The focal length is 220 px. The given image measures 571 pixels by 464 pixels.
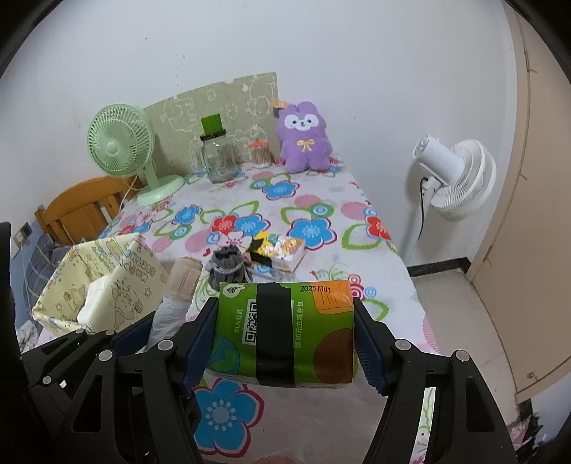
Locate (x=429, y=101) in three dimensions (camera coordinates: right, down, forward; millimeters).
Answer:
(500, -492, 508)

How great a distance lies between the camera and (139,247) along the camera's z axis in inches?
9.46

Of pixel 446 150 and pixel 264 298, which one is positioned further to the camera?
pixel 446 150

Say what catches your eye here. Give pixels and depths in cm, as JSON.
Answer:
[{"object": "yellow packet", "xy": [282, 250], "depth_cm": 29.6}]

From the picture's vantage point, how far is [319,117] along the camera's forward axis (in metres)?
0.528

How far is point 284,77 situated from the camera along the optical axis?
504 mm

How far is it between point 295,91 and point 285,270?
543mm

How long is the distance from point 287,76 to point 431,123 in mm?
519

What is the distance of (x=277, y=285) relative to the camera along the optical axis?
0.112 meters

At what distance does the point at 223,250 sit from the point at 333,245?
0.161 metres

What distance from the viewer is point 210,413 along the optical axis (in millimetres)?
162

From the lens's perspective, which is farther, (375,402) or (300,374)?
(375,402)

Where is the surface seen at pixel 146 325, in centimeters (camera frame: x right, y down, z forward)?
(-9.6, 5.6, 12.5)

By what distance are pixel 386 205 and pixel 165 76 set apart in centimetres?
91.7

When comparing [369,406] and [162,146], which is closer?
[369,406]

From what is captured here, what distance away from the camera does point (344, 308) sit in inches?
3.85

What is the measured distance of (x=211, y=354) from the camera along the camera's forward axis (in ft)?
0.307

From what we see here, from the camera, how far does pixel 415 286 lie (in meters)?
1.058
